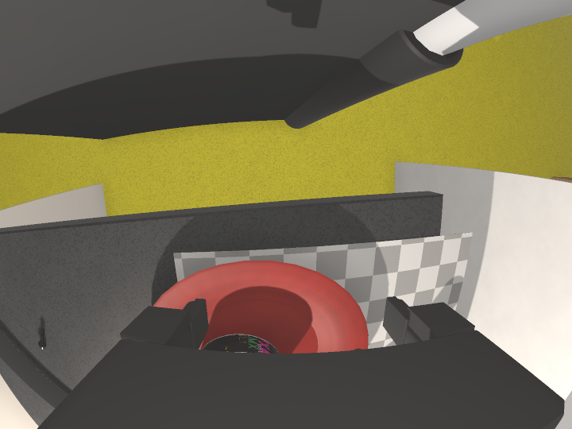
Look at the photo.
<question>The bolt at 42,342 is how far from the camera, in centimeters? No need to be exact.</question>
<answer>20 centimeters</answer>
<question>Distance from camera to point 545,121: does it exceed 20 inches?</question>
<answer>Yes</answer>
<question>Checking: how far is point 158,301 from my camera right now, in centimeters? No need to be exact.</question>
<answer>19 centimeters</answer>
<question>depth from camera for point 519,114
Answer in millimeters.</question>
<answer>965 millimeters</answer>
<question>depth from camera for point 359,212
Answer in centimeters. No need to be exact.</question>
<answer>23 centimeters</answer>
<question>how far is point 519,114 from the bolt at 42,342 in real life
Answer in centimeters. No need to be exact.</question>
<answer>183 centimeters</answer>
